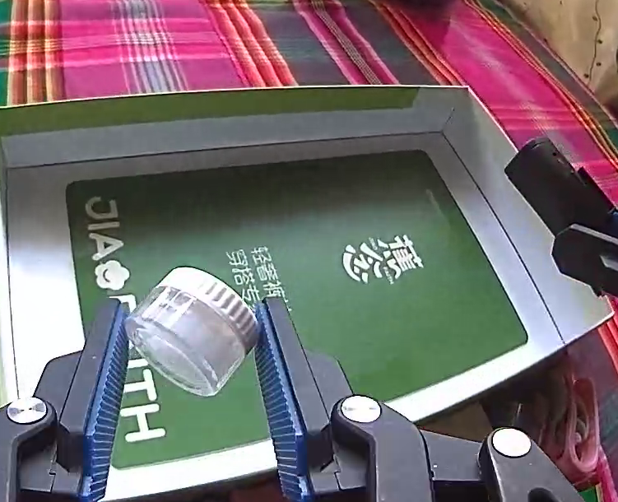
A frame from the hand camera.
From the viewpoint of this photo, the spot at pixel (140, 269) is 0.179 m away.
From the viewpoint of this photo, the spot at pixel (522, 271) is 0.245 m away.
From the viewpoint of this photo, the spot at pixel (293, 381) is 0.090 m away.
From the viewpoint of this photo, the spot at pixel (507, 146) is 0.246 m away.
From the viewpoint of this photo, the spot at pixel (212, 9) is 0.298 m away.
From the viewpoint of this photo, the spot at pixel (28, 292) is 0.158 m away.
